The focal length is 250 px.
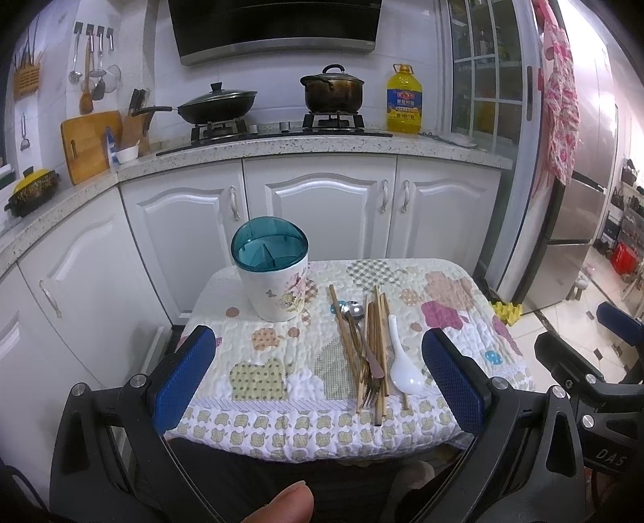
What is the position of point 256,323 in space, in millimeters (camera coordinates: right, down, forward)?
(-106, 103, 409)

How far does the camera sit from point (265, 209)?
723mm

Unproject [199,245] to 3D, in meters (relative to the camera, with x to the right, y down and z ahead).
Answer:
(-0.401, -0.059, 0.765)

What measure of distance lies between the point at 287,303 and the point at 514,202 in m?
0.876

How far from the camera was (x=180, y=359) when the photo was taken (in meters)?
0.081

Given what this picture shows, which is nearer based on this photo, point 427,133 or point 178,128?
point 178,128

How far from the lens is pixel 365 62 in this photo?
903 mm

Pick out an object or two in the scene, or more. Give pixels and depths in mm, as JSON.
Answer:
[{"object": "white spoon", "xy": [405, 362], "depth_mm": 321}, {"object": "teal-lidded white holder", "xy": [274, 278], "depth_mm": 349}, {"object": "patchwork-patterned cloth", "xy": [282, 427], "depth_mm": 255}]

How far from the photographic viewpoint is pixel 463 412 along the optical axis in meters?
0.066

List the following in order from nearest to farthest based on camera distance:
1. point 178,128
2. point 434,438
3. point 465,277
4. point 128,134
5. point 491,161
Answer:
point 434,438, point 465,277, point 491,161, point 128,134, point 178,128

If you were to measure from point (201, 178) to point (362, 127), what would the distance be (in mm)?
641

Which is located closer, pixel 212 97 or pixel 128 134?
pixel 212 97

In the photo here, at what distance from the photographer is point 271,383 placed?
31.0cm

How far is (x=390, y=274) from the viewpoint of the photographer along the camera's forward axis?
20.36 inches

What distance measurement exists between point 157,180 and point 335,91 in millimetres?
657

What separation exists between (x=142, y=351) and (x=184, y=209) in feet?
1.801

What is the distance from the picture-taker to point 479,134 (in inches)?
32.51

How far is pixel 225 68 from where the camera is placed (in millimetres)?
859
